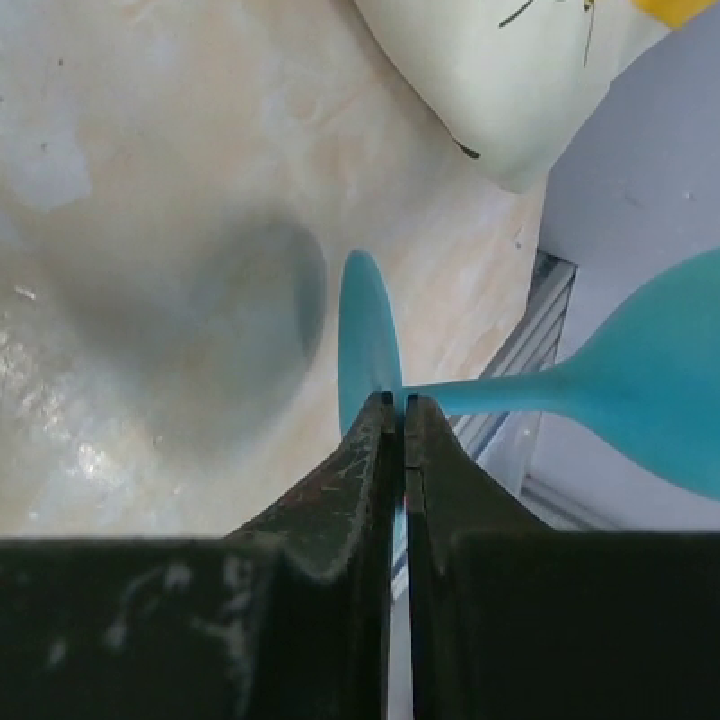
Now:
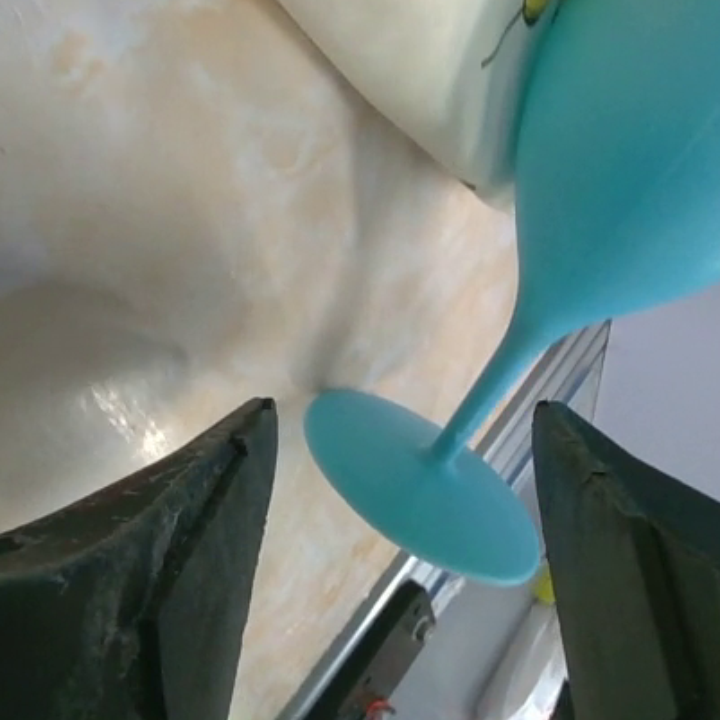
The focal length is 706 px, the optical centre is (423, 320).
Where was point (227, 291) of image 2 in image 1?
[242, 237]
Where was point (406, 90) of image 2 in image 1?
[429, 46]
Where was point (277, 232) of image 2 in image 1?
[291, 182]
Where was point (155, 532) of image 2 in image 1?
on the gripper
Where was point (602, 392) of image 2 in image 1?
hidden
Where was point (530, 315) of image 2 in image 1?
moved
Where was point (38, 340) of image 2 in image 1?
[72, 265]
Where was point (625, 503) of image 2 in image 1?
on the gripper
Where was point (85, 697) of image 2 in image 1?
on the gripper
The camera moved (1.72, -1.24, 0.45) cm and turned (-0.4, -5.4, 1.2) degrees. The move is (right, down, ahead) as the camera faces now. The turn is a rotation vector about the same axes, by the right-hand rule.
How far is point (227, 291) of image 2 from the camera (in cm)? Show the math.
In image 1: (242, 237)
Lens distortion: small
Without the rotation = (242, 237) rotated by (0.4, 5.4, -1.2) degrees = (310, 237)
Disparity in x = 310 - 227 = 83 px
Pixels from centre = 310 - 423 = -113 px
Depth = (focal length * move right - pixels from centre * move ahead) / disparity = (706 * 1.72 - (-113) * 0.45) / 83 = (1214.32 - (-50.85)) / 83 = 1265.17 / 83 = 15.2 cm
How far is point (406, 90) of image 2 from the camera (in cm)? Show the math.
In image 1: (429, 46)
Lens distortion: small
Without the rotation = (429, 46) rotated by (0.4, 5.4, -1.2) degrees = (490, 38)
Disparity in x = 490 - 406 = 84 px
Pixels from centre = 490 - 423 = 67 px
Depth = (focal length * move right - pixels from centre * move ahead) / disparity = (706 * 1.72 - 67 * 0.45) / 84 = (1214.32 - 30.15) / 84 = 1184.17 / 84 = 14.1 cm
